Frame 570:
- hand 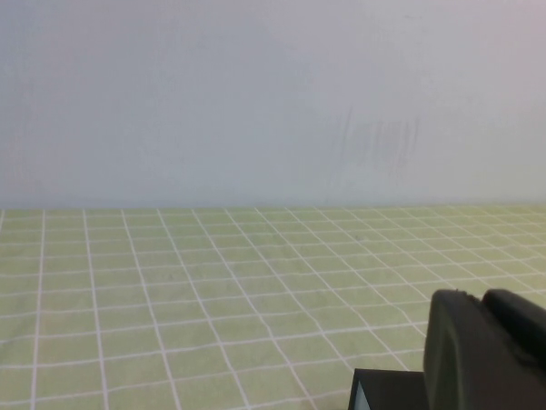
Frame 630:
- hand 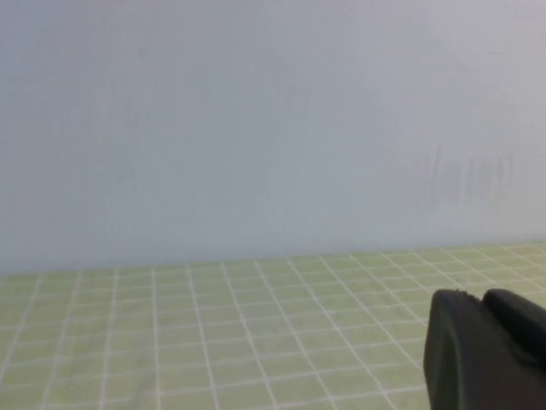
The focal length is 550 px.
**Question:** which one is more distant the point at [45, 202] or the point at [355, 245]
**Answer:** point at [355, 245]

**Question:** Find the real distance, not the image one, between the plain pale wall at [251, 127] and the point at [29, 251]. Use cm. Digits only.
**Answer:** 38.4

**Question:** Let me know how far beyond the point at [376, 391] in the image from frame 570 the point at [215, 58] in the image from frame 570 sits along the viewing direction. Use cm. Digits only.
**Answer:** 45.1

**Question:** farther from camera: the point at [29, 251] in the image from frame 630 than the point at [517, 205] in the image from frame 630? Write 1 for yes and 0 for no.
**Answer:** 0

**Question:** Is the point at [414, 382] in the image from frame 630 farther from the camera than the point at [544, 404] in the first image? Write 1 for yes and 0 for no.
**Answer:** 1

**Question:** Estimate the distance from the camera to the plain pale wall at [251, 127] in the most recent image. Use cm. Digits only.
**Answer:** 84.6

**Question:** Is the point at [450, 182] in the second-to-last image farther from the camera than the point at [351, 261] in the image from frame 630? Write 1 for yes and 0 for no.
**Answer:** 1

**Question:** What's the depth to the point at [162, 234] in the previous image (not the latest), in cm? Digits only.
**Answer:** 78.5

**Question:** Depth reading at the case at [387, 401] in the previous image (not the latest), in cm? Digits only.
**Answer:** 36.3

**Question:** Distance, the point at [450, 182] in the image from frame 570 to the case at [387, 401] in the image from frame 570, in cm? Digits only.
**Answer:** 76.0

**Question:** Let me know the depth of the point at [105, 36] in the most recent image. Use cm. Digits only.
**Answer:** 76.7

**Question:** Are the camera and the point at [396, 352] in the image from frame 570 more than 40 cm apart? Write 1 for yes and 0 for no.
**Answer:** 1

